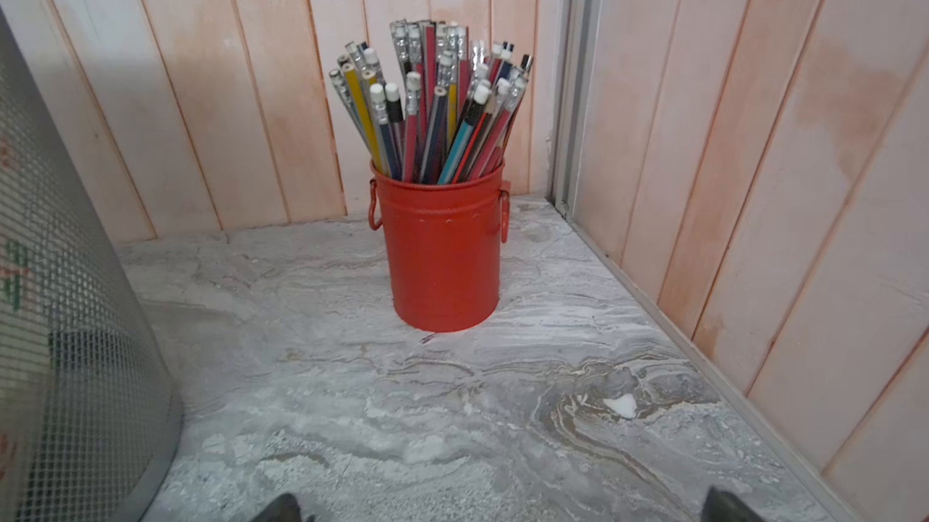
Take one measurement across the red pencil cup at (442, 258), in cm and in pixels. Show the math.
Real size ≈ 10.9 cm
Edge pixels: (437, 185), (447, 331)
Size in pixels = sqrt((447 - 437)^2 + (331 - 185)^2) = 146 px
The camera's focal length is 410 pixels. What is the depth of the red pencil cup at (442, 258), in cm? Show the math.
Distance from the camera = focal length * real size / size in pixels = 410 * 10.9 / 146 = 30.6 cm
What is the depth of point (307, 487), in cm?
22.8
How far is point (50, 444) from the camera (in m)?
0.188
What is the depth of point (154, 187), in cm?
45.2
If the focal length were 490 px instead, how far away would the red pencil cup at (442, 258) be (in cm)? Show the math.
Distance from the camera = focal length * real size / size in pixels = 490 * 10.9 / 146 = 36.6 cm
